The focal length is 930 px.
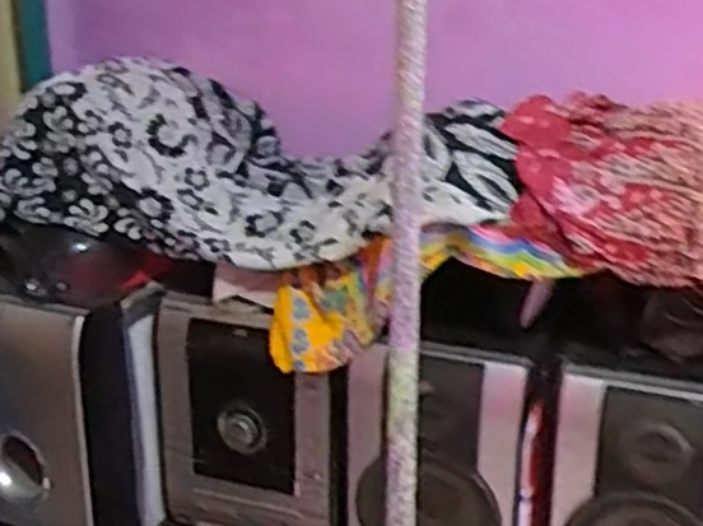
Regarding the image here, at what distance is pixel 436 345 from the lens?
3.288 feet

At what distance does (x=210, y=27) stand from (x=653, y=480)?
2.843 feet

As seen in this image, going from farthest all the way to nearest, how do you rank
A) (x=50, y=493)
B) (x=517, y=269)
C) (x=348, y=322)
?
(x=50, y=493) → (x=348, y=322) → (x=517, y=269)

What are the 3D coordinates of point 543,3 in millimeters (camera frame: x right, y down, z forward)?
(264, -358, 1280)

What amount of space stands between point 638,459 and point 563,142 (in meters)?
0.339

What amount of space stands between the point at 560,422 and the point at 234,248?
421 millimetres

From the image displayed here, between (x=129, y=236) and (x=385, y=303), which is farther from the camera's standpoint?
(x=129, y=236)

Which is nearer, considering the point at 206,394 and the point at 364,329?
the point at 364,329

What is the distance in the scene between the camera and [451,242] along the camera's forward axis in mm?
989

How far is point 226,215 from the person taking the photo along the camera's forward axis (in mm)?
1175

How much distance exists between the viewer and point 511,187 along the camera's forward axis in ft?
3.157

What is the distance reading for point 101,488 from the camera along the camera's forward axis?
4.163 feet

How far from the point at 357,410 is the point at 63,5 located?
3.069 feet

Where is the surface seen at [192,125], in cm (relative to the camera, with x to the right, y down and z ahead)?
(-21.0, -18.3, 124.3)

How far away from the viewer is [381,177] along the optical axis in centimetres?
102.6

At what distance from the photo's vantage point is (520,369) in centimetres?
98.9

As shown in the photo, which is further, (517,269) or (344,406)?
(344,406)

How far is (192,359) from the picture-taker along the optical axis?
1.164 metres

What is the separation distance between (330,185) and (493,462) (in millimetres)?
367

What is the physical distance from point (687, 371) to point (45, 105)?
2.688 feet

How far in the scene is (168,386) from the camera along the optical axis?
121.5 cm

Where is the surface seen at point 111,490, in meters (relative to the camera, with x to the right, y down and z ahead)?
(-0.327, 0.310, 1.279)

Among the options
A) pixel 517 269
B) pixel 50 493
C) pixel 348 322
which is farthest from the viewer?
pixel 50 493
